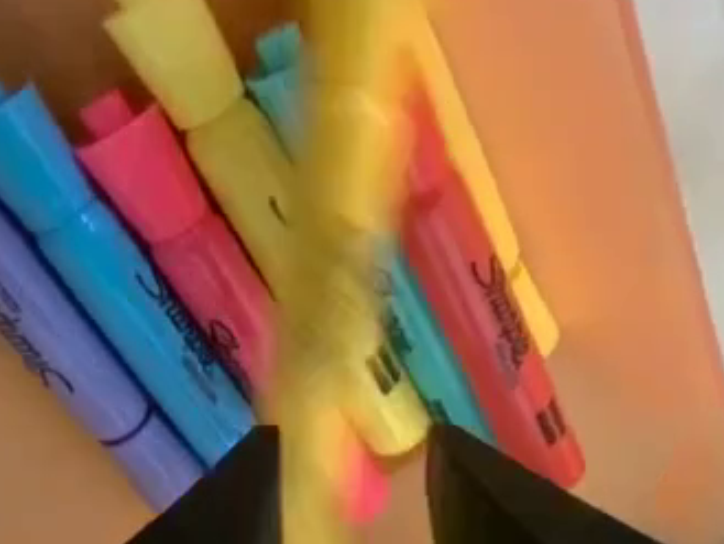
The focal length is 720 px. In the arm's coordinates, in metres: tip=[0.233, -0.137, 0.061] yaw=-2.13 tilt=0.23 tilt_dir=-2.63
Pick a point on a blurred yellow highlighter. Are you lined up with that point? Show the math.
Blurred yellow highlighter: pixel (337, 236)
Spot straight below the gripper: (282, 287)
Error right in the image ≈ 0.003 m
Error up in the image ≈ 0.025 m
Image right, in the arm's axes = (cos(yaw), sin(yaw)) = (cos(-2.13), sin(-2.13)) = (-0.531, -0.848)
Image up, in the arm's axes = (-sin(yaw), cos(yaw)) = (0.848, -0.531)
Move = error right · image right + error up · image up = 0.003 · (-0.531, -0.848) + 0.025 · (0.848, -0.531) = (0.020, -0.016) m
New position = tip + move = (0.233, -0.137) + (0.020, -0.016) = (0.253, -0.153) m
Length of the move = √(0.020² + (-0.016)²) = 0.026 m
Lined up (within 0.02 m)? 0.026 ≥ 0.02, so no
